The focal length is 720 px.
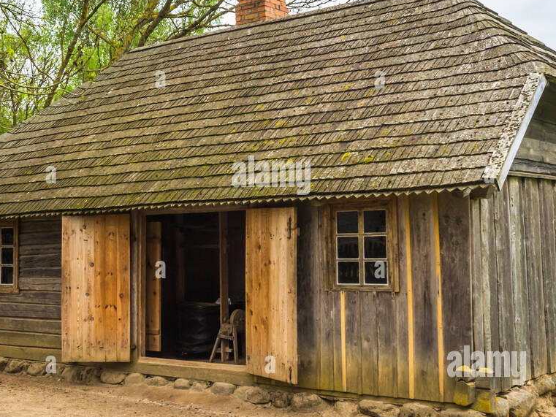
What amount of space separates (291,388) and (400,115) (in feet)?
11.5

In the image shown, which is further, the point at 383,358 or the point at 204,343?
the point at 204,343

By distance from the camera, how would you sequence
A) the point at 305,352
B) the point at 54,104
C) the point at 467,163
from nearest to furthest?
the point at 467,163 < the point at 305,352 < the point at 54,104

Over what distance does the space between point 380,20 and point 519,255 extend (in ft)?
13.8

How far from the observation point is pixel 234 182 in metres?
8.83

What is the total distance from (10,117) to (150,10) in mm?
5602

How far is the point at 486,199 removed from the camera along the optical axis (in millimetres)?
7788

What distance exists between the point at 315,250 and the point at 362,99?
6.76 ft

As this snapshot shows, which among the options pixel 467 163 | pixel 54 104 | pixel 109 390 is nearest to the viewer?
pixel 467 163

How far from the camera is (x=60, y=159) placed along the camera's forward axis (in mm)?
11662

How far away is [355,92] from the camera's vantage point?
929 centimetres

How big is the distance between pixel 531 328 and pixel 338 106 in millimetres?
3586

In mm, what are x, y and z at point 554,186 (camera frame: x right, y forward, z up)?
(3623, 9396, 287)

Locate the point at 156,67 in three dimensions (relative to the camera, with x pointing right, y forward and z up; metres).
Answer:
(-2.22, 13.05, 2.58)

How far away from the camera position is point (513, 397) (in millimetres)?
7686

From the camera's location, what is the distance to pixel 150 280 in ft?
35.6

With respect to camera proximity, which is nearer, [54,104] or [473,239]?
[473,239]

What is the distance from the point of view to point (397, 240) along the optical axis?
313 inches

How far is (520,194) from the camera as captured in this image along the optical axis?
8.54 m

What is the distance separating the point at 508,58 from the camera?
8.26m

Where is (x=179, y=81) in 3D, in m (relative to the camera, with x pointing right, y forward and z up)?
(-1.67, 12.07, 2.15)

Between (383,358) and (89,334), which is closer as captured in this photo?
(383,358)

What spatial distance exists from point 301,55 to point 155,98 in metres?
2.69
